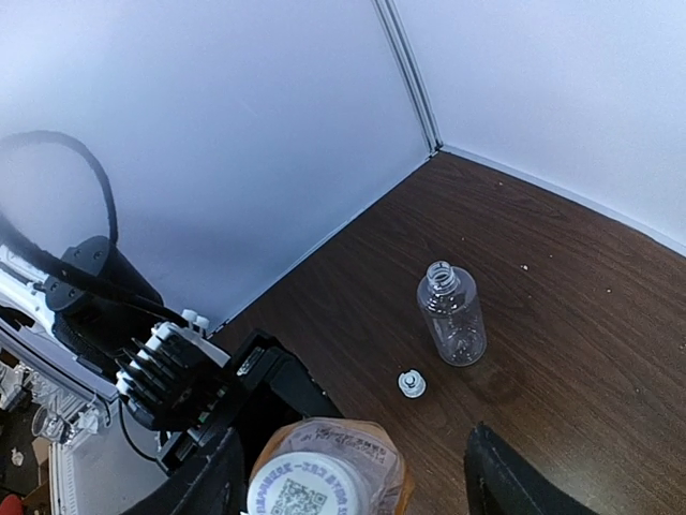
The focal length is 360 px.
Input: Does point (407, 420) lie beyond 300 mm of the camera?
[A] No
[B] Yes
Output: B
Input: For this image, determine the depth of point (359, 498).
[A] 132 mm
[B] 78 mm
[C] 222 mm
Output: B
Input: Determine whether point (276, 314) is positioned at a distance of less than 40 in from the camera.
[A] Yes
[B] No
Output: A
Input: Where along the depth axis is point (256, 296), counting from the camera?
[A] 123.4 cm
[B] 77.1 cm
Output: B
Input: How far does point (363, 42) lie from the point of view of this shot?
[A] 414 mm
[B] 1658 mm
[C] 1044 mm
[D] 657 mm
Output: D
